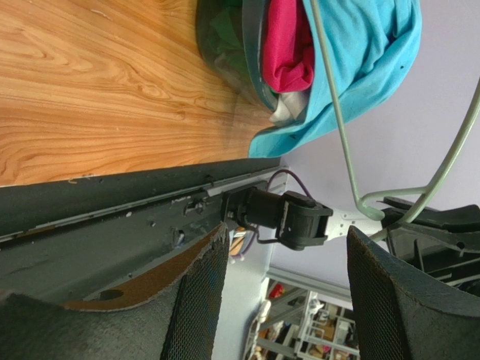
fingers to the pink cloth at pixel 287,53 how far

around 9.0 inches

